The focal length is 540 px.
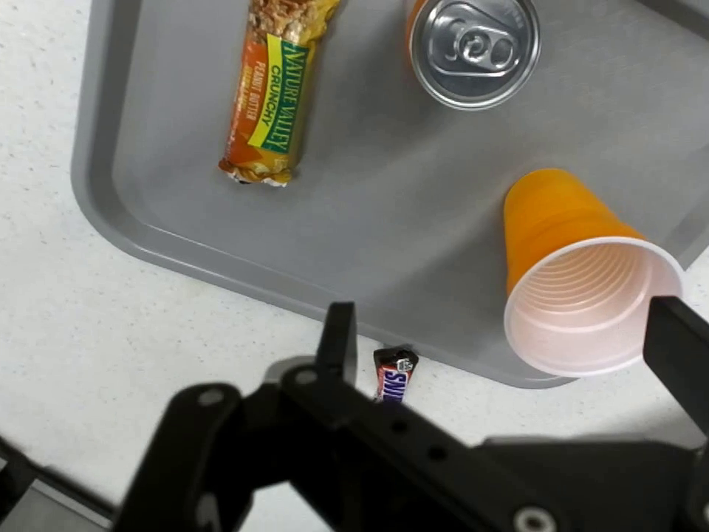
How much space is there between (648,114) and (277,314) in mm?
306

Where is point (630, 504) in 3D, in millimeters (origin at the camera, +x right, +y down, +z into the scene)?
(41, 35, 77)

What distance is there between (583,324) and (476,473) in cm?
26.5

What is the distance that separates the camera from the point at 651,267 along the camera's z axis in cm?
26.2

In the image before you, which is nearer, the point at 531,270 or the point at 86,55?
the point at 531,270

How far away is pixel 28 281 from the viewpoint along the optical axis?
1.453ft

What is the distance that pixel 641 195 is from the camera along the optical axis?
35.7cm

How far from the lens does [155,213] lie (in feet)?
1.302

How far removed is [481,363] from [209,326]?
226 mm

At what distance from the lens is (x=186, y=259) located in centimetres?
40.3

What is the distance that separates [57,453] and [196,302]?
10.21 inches

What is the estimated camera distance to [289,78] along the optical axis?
1.014 feet

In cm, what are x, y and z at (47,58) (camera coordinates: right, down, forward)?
(-18.5, -12.6, 34.3)

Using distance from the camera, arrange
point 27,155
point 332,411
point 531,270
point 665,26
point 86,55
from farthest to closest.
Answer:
1. point 27,155
2. point 86,55
3. point 665,26
4. point 531,270
5. point 332,411

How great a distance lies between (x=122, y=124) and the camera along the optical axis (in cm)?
36.0

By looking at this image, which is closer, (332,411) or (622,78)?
(332,411)

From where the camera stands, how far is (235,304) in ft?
1.446

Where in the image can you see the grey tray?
(403, 236)
